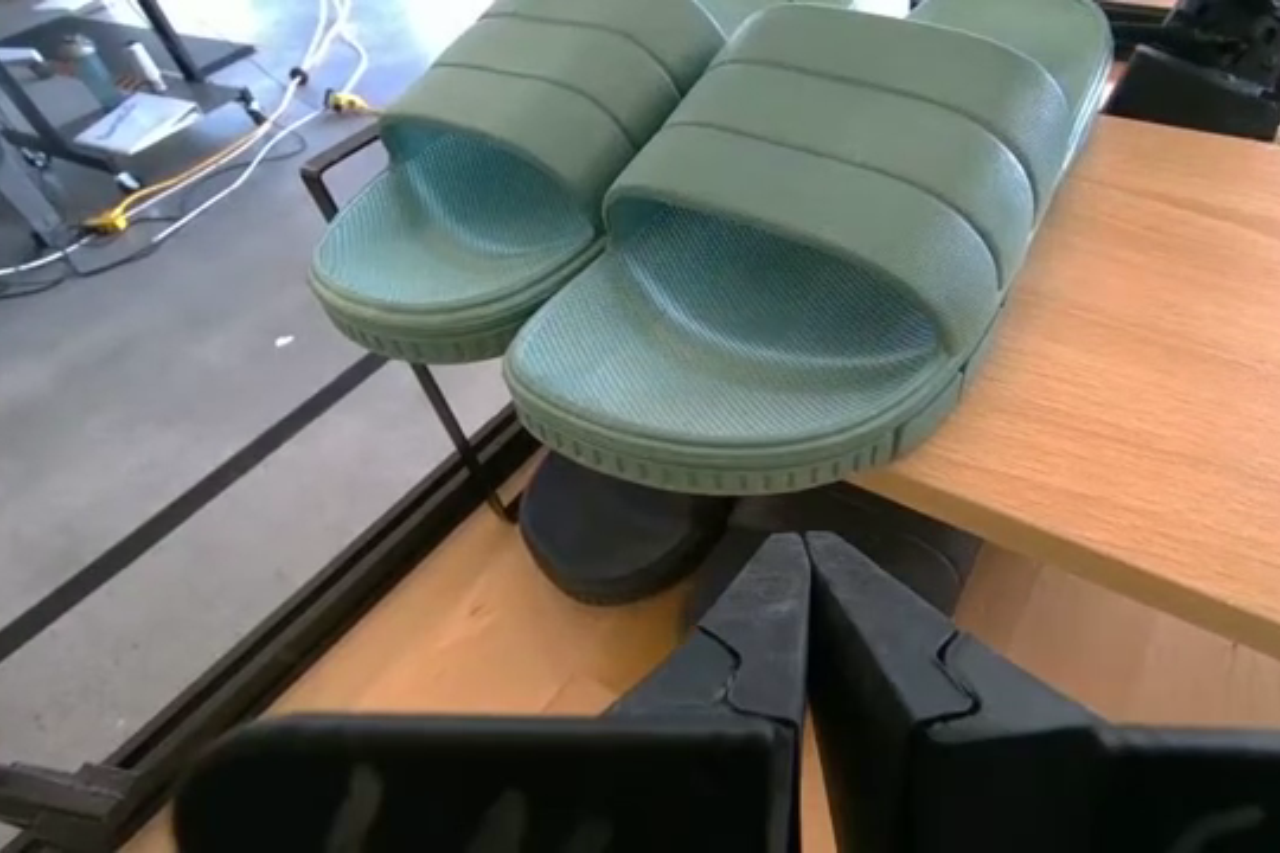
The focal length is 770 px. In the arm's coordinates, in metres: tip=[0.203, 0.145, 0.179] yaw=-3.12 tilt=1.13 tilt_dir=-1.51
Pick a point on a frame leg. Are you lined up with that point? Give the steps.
Frame leg: pixel (503, 510)
Where the gripper would land, going straight down: (810, 726)
Gap right in the picture ≈ -0.136 m
Gap up in the picture ≈ 0.167 m
Picture right, in the arm's axes = (cos(yaw), sin(yaw)) = (cos(-3.12), sin(-3.12)) = (-1.000, -0.022)
Picture up, in the arm's axes = (-sin(yaw), cos(yaw)) = (0.022, -1.000)
Move = gap right × picture right + gap up × picture up = -0.136 × (-1.000, -0.022) + 0.167 × (0.022, -1.000) = (0.140, -0.164) m
Goal = tip + move = (0.203, 0.145) + (0.140, -0.164) = (0.343, -0.019) m
Distance to move = √(0.140² + (-0.164)²) = 0.216 m
Lined up (within 0.02 m)? 0.216 ≥ 0.02, so no
